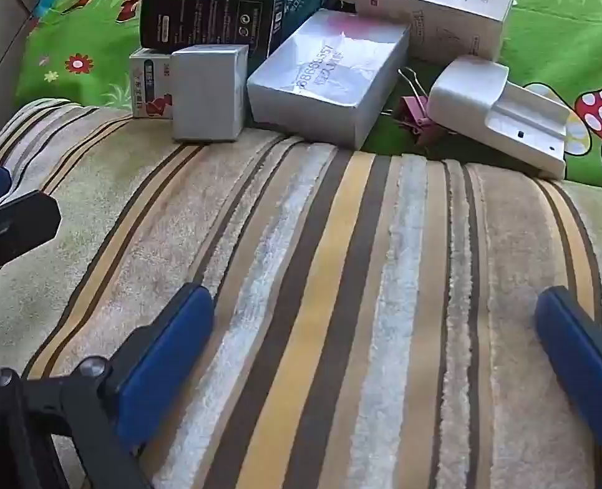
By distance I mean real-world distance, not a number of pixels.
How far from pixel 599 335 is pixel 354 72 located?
0.168 metres

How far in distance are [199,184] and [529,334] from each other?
5.40 inches

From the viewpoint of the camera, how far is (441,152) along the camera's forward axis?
194 millimetres

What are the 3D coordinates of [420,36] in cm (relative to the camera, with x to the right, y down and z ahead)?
(7.3, -13.1, 20.9)

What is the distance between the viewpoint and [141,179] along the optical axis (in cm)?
16.7

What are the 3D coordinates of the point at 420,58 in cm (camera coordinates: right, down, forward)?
(7.8, -12.4, 22.7)

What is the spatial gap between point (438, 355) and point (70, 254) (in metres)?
0.142

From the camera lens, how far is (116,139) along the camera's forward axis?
19.3 cm

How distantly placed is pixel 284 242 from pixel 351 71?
0.350 feet

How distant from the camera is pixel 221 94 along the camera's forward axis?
0.573 feet

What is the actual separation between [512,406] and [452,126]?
147mm

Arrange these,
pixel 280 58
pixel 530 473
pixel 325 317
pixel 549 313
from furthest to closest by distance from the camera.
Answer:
pixel 280 58 → pixel 325 317 → pixel 549 313 → pixel 530 473

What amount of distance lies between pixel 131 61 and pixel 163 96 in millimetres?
31

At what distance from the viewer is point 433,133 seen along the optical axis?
0.190 meters

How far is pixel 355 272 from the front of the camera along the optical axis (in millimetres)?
120

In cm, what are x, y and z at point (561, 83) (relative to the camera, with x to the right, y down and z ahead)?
(17.2, -10.3, 19.6)

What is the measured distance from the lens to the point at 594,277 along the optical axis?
101 mm

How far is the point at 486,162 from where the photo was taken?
18.6 cm

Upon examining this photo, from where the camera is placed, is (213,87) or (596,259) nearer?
(596,259)

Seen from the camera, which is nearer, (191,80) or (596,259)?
(596,259)

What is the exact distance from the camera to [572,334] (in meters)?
0.077

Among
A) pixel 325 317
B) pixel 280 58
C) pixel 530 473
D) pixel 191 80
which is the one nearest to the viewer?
pixel 530 473

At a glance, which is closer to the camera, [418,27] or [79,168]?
[79,168]
